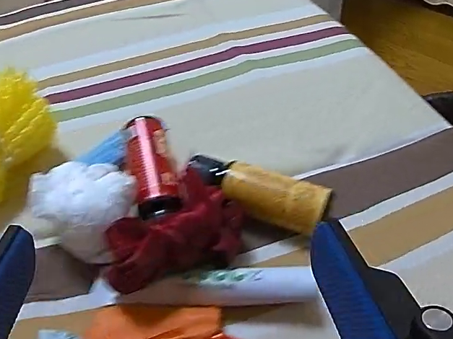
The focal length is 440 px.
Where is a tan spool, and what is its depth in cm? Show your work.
Pixel: (274, 202)
Endpoints: (264, 222), (281, 175)
Size in the image = sqrt((281 - 264)^2 + (222 - 175)^2) = 50 px
True size ≈ 2.3 cm
Distance from the camera = focal length * true size / size in the image = 440 * 2.3 / 50 = 20.2 cm
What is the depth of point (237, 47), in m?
0.316
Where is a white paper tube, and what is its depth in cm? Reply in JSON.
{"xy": [238, 285], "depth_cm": 16.7}
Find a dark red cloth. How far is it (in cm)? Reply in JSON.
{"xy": [173, 247], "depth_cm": 16.7}
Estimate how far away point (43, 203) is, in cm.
18.6
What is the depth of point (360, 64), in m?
0.291
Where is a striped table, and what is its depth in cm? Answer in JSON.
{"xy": [238, 65], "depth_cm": 30.0}
